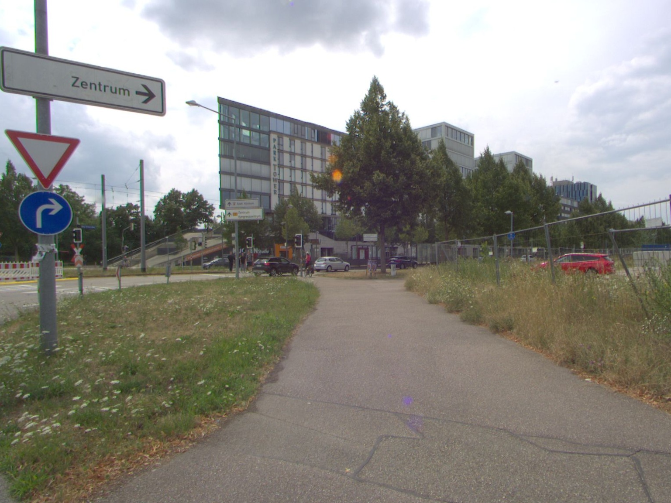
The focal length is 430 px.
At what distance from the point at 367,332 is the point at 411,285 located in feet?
31.2

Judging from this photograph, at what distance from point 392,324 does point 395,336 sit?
137cm

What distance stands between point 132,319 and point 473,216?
114ft

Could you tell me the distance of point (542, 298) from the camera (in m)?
6.90

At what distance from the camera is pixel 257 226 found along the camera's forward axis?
67.5 m

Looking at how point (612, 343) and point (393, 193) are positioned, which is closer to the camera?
point (612, 343)

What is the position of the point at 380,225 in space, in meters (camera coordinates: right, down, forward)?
(3.49, -1.89, 32.37)

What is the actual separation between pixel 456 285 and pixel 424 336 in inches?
184

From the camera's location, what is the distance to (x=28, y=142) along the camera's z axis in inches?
244

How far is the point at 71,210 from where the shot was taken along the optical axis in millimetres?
6477

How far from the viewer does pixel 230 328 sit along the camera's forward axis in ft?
27.7

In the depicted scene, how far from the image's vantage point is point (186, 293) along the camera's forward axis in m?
16.1

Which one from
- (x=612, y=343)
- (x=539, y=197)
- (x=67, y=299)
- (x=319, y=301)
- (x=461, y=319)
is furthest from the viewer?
(x=539, y=197)

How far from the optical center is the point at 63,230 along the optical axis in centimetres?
642

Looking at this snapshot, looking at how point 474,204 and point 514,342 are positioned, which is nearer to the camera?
point 514,342

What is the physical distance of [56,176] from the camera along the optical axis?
6.36 m

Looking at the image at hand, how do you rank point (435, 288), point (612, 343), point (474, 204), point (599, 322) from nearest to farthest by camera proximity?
point (612, 343) < point (599, 322) < point (435, 288) < point (474, 204)

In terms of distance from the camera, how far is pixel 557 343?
559 centimetres

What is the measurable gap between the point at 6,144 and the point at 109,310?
500cm

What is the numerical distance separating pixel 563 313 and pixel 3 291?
20.3 m

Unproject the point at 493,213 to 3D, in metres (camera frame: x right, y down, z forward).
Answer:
(16.78, -3.87, 44.32)

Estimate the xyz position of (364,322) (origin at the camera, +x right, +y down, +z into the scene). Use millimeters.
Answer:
(668, 1530, 9569)

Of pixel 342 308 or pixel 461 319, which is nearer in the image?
pixel 461 319
